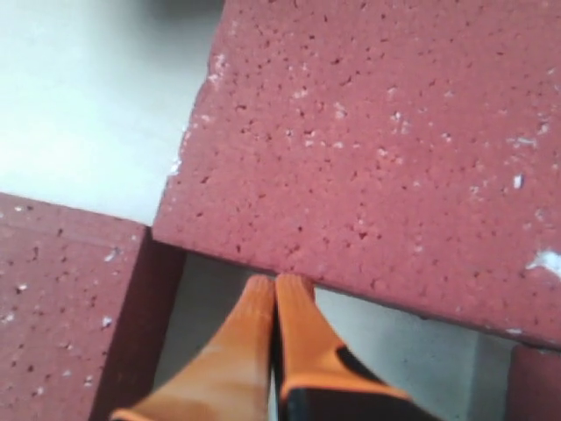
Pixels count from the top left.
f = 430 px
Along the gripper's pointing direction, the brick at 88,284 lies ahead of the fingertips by 7 millimeters.
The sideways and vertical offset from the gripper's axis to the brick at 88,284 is 54 millimeters left and 3 millimeters up.
